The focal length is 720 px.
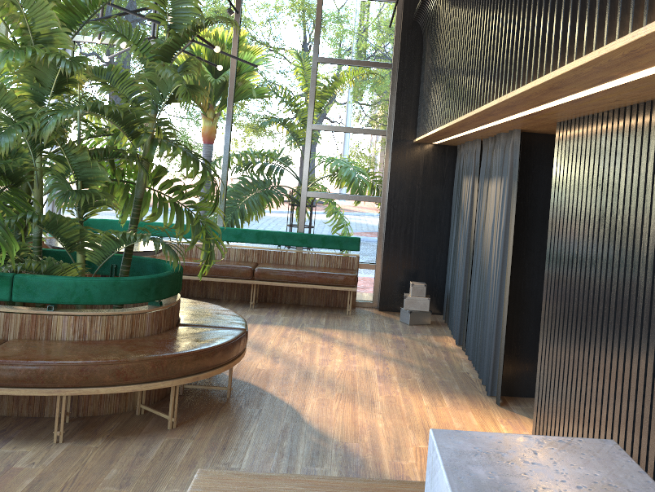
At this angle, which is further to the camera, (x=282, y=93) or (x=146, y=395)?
(x=282, y=93)

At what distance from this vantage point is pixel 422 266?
339 inches

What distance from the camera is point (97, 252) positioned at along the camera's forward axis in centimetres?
523

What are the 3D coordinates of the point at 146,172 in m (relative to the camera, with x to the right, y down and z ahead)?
(-1.25, -0.52, 5.10)

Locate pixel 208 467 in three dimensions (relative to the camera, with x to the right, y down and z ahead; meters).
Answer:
(-0.62, 1.16, 4.03)

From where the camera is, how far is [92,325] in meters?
4.62

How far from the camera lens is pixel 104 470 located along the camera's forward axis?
12.9 ft

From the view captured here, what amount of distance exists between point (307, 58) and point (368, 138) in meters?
1.22

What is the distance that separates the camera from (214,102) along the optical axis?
8.71 metres

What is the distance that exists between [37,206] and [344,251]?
4.28 m

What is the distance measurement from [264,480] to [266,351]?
5157 mm

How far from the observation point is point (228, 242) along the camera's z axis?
8874 mm

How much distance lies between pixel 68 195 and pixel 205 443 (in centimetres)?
168

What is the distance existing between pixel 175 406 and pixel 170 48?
95.2 inches

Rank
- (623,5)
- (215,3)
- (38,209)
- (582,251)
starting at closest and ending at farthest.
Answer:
(623,5), (582,251), (38,209), (215,3)

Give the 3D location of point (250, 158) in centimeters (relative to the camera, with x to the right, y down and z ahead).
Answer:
(-93, -106, 876)

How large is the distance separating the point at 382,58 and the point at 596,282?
5652 millimetres

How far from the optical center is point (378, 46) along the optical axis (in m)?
8.58

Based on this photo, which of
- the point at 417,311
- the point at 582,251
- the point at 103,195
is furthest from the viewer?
the point at 417,311

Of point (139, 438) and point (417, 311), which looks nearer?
point (139, 438)

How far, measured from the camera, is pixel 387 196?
8559mm

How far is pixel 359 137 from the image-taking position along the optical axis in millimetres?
8698

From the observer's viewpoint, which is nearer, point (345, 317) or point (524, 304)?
point (524, 304)
